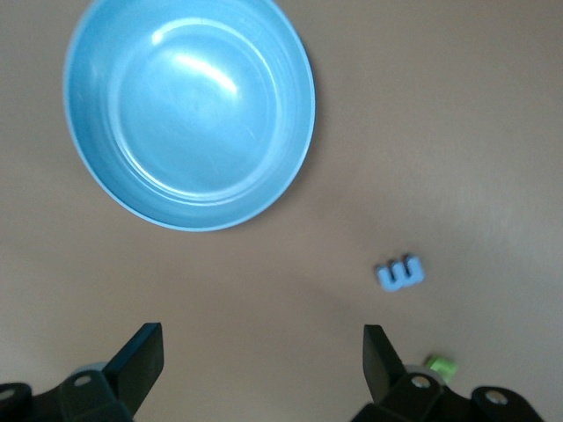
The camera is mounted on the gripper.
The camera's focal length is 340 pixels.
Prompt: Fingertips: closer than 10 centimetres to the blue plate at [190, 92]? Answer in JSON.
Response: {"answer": false}

